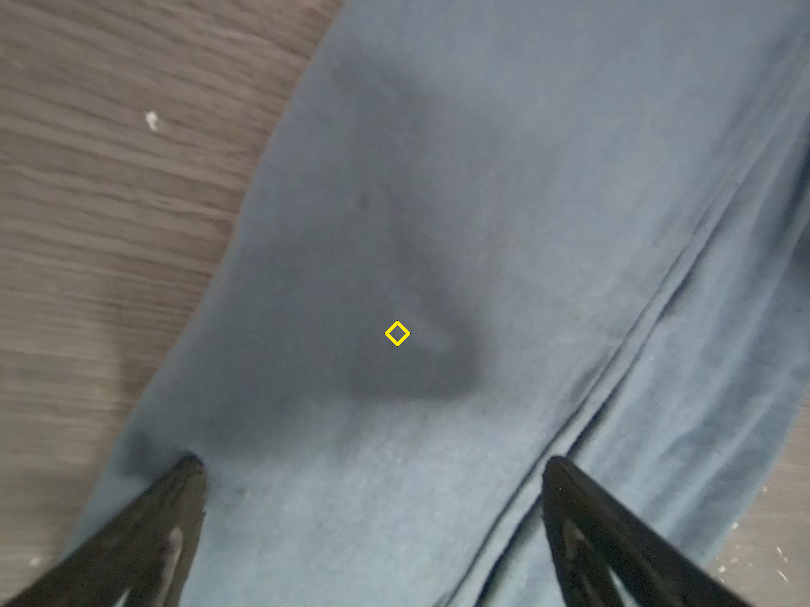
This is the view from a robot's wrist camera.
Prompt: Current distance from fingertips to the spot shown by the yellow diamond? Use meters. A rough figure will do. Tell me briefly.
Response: 0.04 m.

